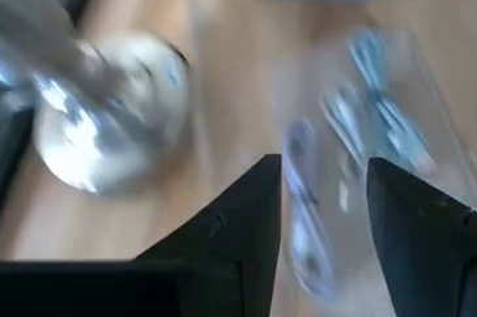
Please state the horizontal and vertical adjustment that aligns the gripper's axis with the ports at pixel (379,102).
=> right 5.4 centimeters / down 4.6 centimeters
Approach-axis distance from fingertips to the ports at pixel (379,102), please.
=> around 17.8 centimeters
